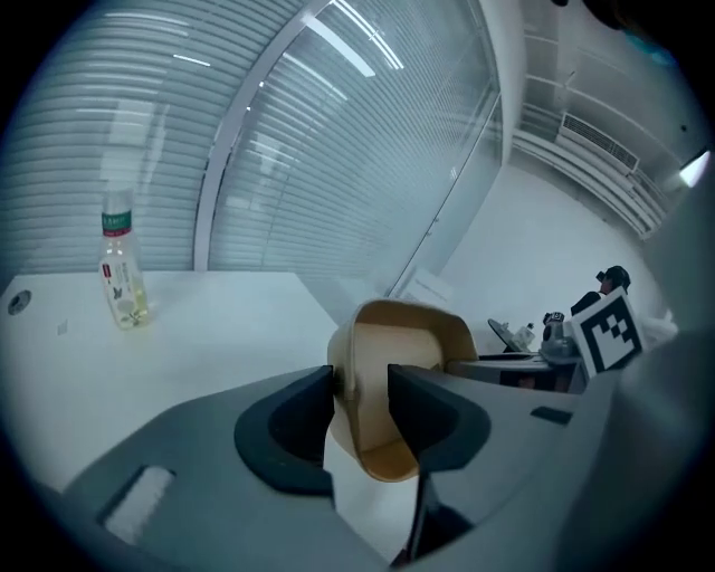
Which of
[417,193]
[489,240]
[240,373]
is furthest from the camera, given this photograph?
[489,240]

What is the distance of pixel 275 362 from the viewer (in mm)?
255

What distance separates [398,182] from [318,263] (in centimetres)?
45.1

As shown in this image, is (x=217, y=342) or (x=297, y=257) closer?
(x=217, y=342)

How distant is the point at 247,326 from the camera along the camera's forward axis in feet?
0.92

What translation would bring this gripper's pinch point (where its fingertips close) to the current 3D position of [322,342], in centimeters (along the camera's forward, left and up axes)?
(23.6, 8.6, -7.0)

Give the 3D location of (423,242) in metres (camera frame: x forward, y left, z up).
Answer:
(1.088, -0.443, 0.286)

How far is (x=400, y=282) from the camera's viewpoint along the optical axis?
124.0 centimetres

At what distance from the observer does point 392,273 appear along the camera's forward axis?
1.05 m

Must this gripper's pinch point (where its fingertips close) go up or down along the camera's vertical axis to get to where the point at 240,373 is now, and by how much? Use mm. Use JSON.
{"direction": "down", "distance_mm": 82}

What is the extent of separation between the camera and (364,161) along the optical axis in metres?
0.46

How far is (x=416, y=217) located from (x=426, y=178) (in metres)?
0.21

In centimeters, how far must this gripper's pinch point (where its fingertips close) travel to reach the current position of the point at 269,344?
24.6

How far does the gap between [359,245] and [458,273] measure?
5.397ft

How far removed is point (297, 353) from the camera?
0.29 m

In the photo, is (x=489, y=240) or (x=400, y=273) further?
(x=489, y=240)

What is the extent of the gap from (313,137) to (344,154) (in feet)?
0.35

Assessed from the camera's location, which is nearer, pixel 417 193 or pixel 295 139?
pixel 295 139

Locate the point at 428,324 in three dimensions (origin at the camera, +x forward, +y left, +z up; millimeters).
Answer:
(161, -70, -40)

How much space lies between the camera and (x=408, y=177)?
0.62 metres

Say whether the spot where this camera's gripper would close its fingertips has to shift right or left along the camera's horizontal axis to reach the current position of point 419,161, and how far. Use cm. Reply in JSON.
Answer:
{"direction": "right", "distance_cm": 25.0}

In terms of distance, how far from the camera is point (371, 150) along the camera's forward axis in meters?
0.45

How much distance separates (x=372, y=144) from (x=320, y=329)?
22.17 inches

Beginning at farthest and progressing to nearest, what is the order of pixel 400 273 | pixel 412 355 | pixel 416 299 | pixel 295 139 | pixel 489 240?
1. pixel 489 240
2. pixel 416 299
3. pixel 400 273
4. pixel 295 139
5. pixel 412 355

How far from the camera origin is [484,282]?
5.588ft

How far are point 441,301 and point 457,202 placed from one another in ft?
2.48

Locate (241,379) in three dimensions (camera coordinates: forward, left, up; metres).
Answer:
(0.202, 0.174, -0.141)
